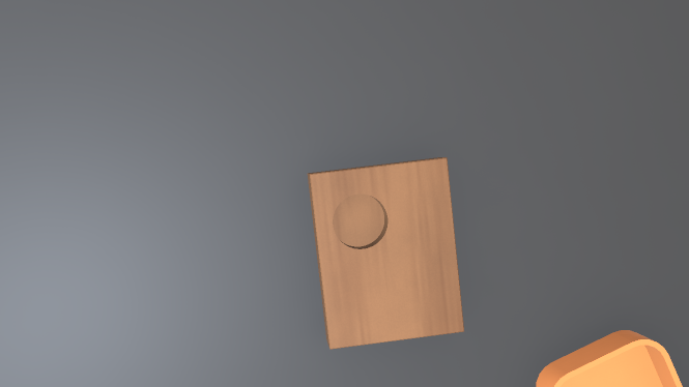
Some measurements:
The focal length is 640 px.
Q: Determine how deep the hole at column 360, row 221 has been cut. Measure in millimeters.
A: 9
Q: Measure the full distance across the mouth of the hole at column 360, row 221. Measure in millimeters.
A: 29
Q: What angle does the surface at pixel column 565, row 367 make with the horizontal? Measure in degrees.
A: 89
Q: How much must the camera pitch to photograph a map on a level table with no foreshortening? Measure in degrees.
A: 8
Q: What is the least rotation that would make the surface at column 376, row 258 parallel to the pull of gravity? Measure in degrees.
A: 90
